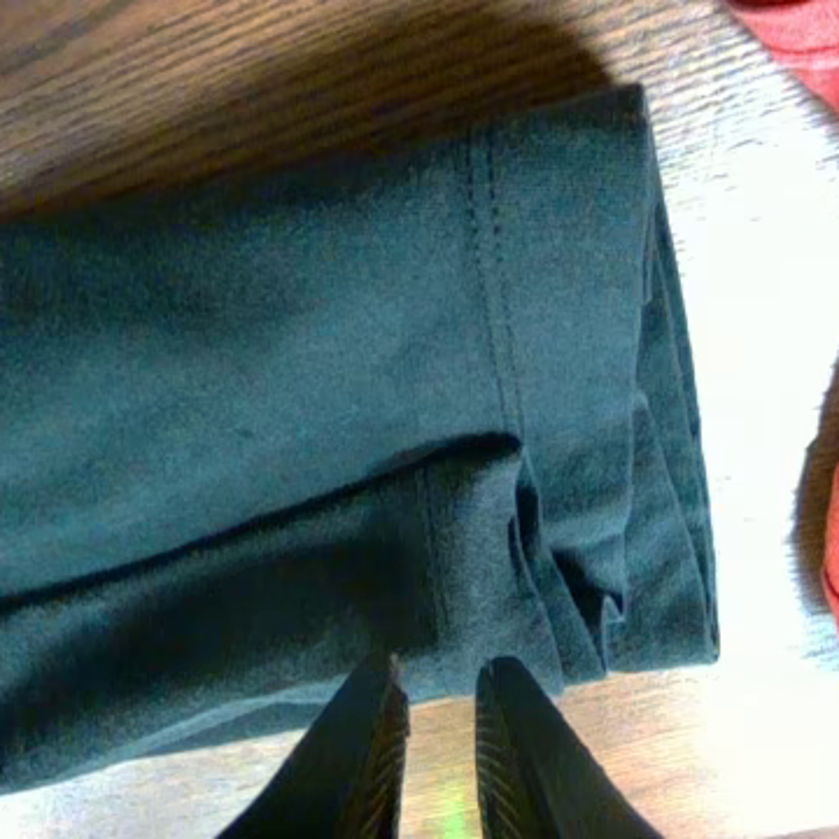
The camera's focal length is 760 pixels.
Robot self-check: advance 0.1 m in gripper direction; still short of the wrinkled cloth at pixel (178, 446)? nope
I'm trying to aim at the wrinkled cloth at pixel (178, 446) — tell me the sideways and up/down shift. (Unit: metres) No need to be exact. That's 0.05 m left and 0.01 m up.
